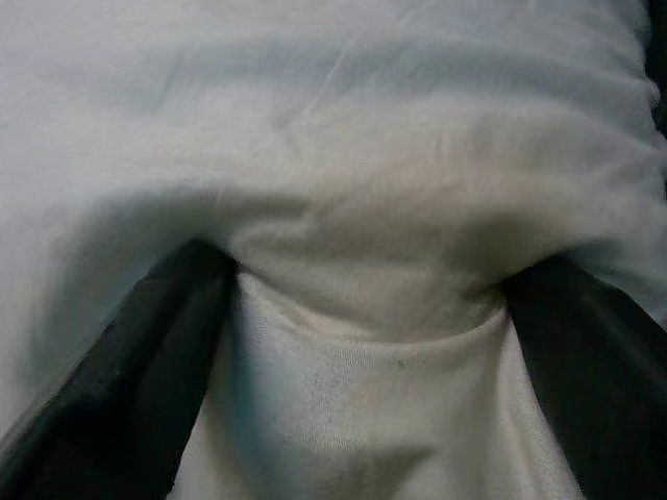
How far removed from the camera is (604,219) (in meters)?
0.088

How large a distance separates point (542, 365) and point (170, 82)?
99 mm

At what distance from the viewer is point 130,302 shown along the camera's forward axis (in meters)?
0.068

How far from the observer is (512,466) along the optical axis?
0.085 meters

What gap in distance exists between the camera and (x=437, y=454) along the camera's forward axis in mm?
82

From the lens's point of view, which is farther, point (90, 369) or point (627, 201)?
point (627, 201)

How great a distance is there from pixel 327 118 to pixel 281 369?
0.175ft

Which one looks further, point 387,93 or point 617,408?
point 387,93

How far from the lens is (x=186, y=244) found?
87 millimetres

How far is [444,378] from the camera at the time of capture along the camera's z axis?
0.086 meters

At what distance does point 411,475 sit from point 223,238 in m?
0.059

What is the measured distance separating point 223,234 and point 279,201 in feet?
0.048

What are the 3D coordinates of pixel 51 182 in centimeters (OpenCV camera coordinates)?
(-6.0, -1.3, 9.1)

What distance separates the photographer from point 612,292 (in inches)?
2.88

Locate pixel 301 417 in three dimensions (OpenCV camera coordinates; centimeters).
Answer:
(-0.6, 3.3, 8.4)

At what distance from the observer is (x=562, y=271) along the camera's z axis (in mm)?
82

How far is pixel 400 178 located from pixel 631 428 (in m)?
0.053

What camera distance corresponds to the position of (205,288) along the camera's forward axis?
0.079m

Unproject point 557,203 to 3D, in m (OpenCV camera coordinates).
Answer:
(0.044, -0.008, 0.085)

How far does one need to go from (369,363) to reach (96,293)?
0.057 meters

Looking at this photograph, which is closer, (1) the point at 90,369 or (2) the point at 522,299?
(1) the point at 90,369
